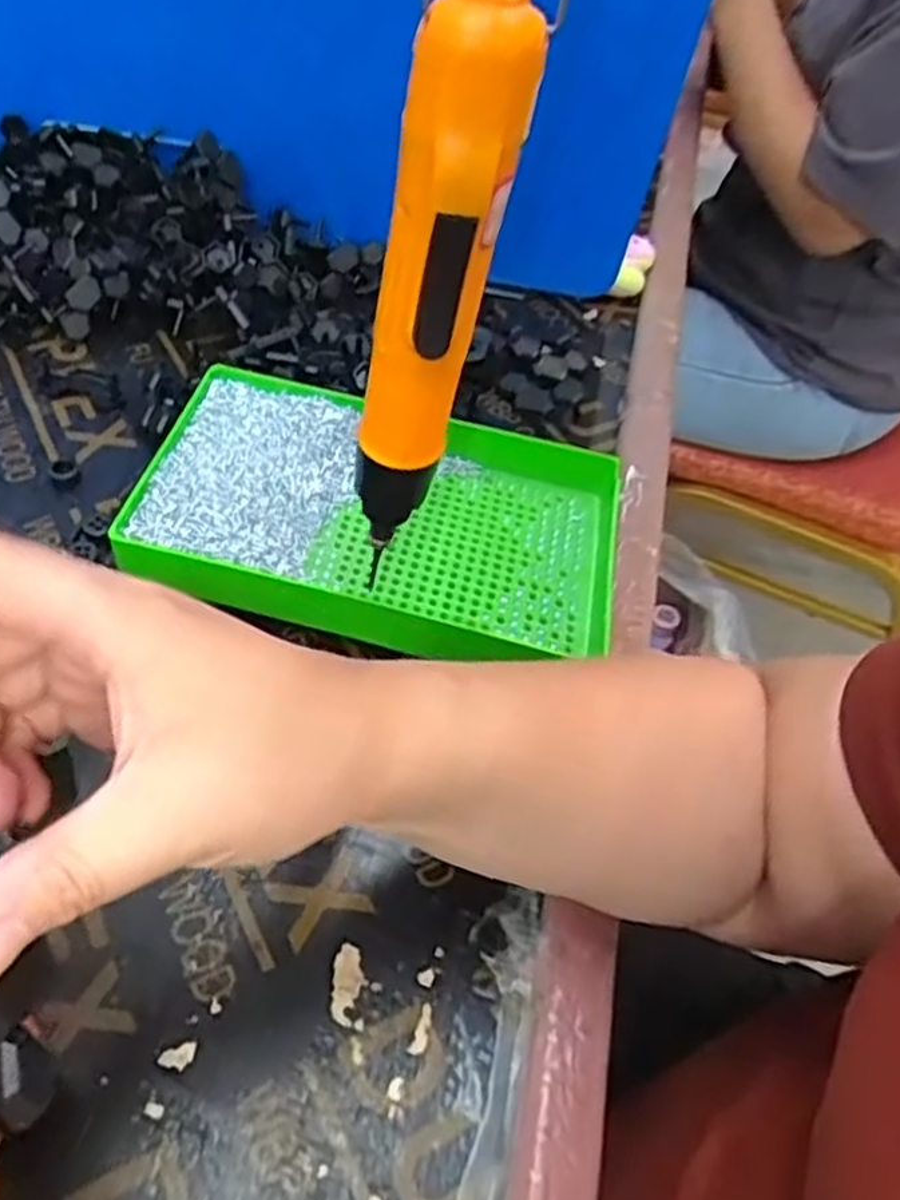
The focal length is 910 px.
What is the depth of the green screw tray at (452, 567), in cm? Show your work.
Endpoints: (129, 492), (612, 606)
Actual span ≈ 26.6 cm
Span in pixels = sqrt((612 - 129)^2 + (606 - 492)^2) = 496 px
Distance = focal length * actual span / span in pixels = 910 * 26.6 / 496 = 48.8 cm
